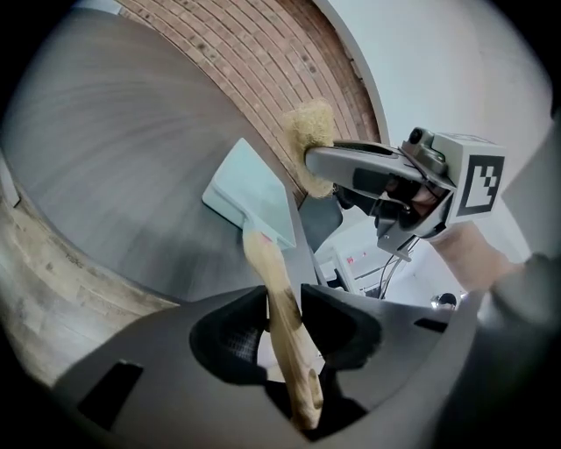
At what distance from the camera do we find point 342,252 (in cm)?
127.2

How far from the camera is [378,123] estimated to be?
0.59 meters

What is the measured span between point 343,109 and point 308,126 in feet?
2.70

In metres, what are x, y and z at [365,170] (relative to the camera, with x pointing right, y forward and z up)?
(0.066, 0.092, 0.041)

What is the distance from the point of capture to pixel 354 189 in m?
0.11

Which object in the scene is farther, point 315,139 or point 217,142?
point 217,142

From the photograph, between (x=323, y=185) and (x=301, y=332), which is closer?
(x=301, y=332)

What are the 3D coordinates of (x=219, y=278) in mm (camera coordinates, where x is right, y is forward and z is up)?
(-59, 113, -53)

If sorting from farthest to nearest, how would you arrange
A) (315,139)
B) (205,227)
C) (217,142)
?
1. (217,142)
2. (205,227)
3. (315,139)

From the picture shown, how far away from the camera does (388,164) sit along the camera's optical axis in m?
0.08

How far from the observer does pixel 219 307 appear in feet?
0.17

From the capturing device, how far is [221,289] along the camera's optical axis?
0.352 ft

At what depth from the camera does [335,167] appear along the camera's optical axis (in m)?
0.10

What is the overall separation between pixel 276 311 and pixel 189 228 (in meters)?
0.10

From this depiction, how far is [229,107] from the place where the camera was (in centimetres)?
42.4

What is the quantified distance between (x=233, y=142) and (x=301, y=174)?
25.9 centimetres

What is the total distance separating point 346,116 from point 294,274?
0.90 meters

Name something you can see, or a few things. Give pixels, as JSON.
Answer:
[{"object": "pan", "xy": [254, 197]}]
